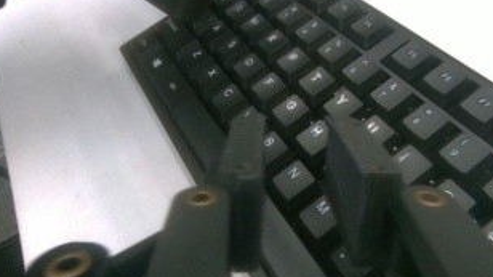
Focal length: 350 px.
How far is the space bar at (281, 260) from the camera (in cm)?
13.4
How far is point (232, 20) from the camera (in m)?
0.206
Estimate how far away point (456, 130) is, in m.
0.137
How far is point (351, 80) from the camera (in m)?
0.161
